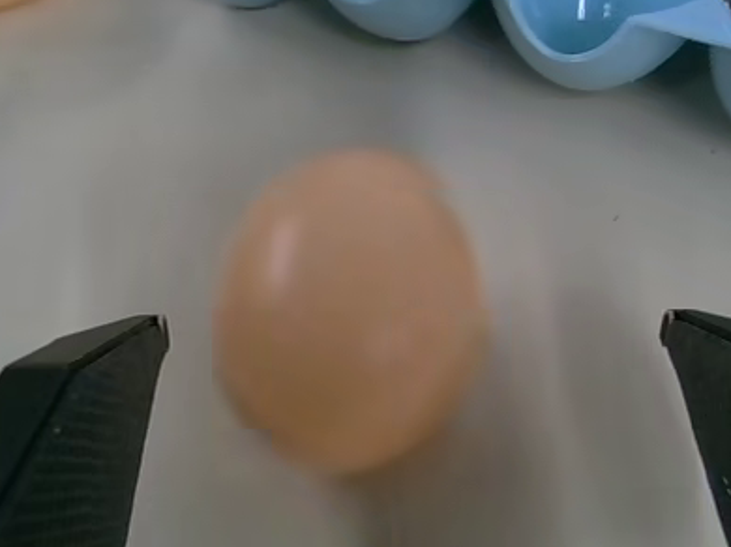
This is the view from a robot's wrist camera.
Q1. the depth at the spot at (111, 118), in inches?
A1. 7.1 in

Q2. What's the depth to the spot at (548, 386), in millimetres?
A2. 122 mm

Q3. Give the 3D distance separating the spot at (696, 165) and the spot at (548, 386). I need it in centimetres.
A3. 6.3 cm

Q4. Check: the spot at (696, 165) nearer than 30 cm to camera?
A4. Yep

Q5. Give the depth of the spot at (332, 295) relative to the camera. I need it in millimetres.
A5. 113 mm

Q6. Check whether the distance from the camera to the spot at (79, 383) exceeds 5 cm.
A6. Yep

